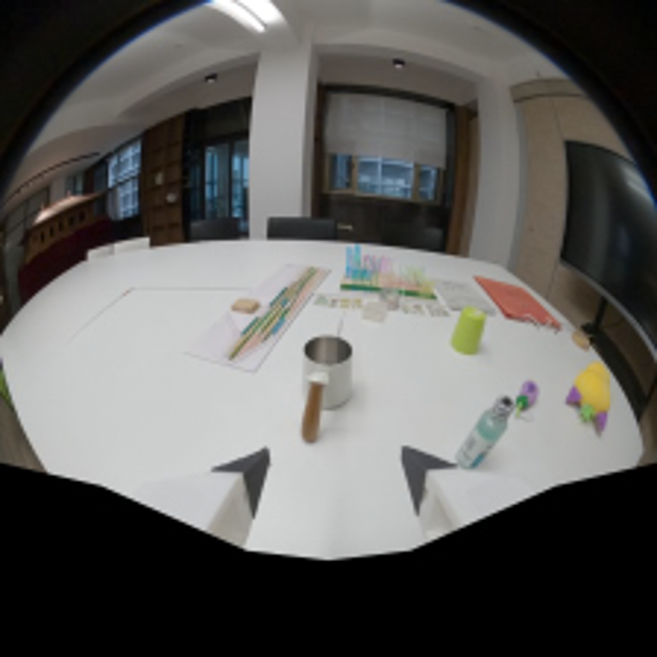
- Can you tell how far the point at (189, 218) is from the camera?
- Estimated at 4628 mm.
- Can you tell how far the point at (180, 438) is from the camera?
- Estimated at 305 mm.
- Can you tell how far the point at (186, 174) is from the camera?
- Estimated at 3993 mm.
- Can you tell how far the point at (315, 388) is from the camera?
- Estimated at 304 mm.
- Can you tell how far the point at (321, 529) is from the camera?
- Estimated at 219 mm.
